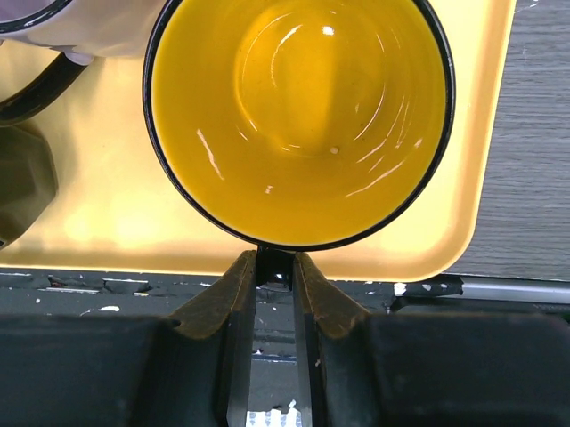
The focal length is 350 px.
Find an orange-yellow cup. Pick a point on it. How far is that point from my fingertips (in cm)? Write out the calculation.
Where the fingertips would meet: at (275, 259), depth ≈ 14.9 cm
Orange-yellow cup: at (299, 115), depth ≈ 15.8 cm
Ahead = object depth - fingertip depth = 15.8 - 14.9 = 0.9 cm
Right of the fingertips ≈ 1.1 cm
Down from the fingertips ≈ -6.4 cm
Distance = √(ahead² + right² + down²) = √(0.9² + 1.1² + (-6.4)²) = 6.6 cm
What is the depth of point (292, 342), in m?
0.23
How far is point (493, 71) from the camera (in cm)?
16.5
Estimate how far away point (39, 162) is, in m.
0.18
